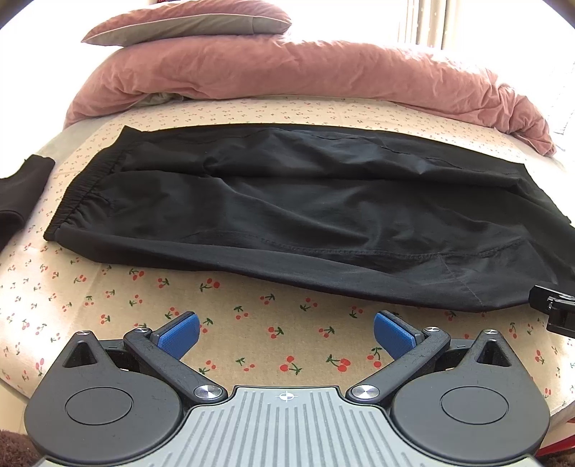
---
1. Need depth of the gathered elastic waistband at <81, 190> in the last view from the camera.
I'd estimate 30.4 cm.
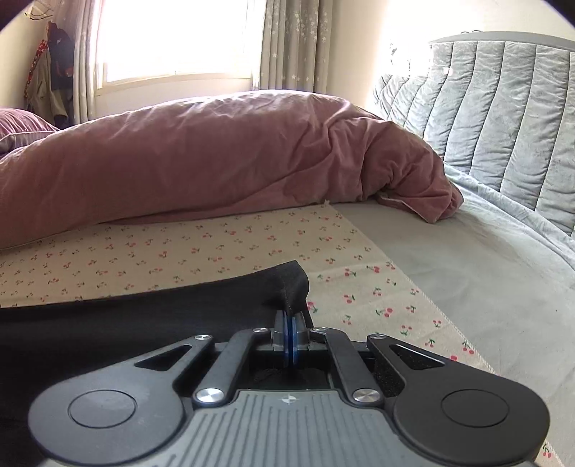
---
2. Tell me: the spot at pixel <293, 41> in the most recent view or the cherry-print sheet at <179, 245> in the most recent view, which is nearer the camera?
The closer one is the cherry-print sheet at <179, 245> in the most recent view.
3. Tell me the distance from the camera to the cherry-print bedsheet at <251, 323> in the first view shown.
Roughly 21.0 cm.
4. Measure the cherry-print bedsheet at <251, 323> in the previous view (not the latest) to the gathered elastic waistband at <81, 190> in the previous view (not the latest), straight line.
They're about 32.7 cm apart.
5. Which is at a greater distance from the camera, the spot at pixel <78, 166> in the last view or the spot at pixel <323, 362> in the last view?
Probably the spot at pixel <78, 166> in the last view.
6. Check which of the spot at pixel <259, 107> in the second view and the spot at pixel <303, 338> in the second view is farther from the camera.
It would be the spot at pixel <259, 107> in the second view.
